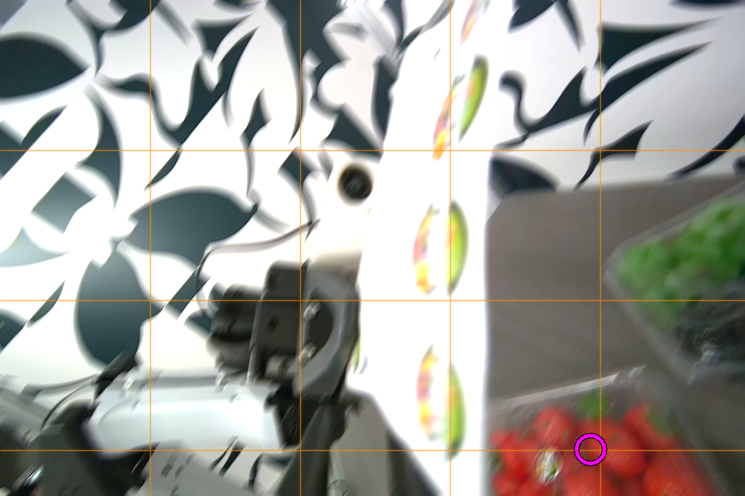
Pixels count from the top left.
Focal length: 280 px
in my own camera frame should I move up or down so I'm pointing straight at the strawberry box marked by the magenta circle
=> down
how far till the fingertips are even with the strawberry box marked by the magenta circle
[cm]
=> 10.2
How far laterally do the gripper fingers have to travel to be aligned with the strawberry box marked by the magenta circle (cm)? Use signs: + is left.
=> -20.9
